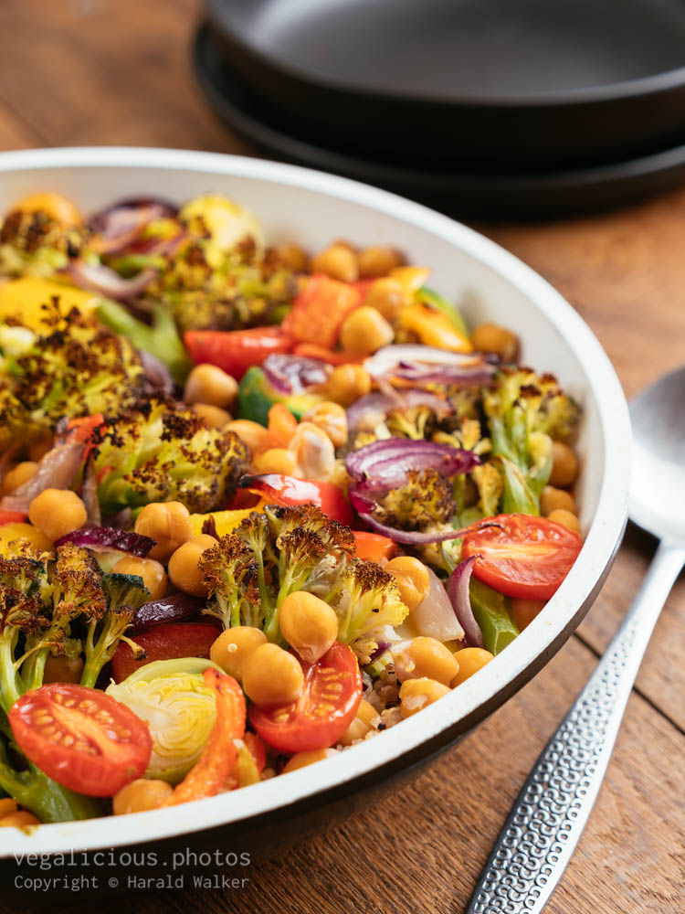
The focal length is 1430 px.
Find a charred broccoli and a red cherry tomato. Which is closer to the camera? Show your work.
Charred broccoli: at (294, 568), depth ≈ 30.8 cm
Red cherry tomato: at (80, 738), depth ≈ 27.8 cm
Compare the depths: 27.8 < 30.8
Answer: red cherry tomato
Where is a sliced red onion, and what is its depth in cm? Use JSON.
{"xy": [430, 366], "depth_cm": 38.6}
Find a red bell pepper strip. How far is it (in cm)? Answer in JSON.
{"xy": [216, 742], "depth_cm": 28.4}
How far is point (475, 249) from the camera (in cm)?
40.7
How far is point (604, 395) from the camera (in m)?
0.354
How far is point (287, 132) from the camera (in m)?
0.521
